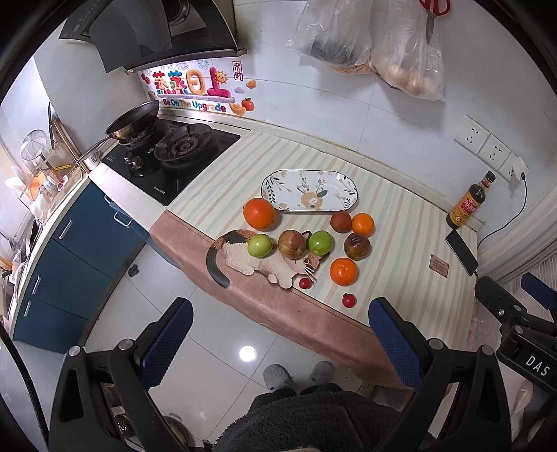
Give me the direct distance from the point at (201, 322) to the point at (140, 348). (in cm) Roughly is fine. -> 127 centimetres
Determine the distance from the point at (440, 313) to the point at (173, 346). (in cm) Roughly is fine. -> 61 centimetres
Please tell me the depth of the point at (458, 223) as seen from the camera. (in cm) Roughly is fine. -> 52 centimetres
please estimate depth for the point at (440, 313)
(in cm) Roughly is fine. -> 43 centimetres
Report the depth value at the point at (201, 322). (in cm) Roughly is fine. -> 117 centimetres
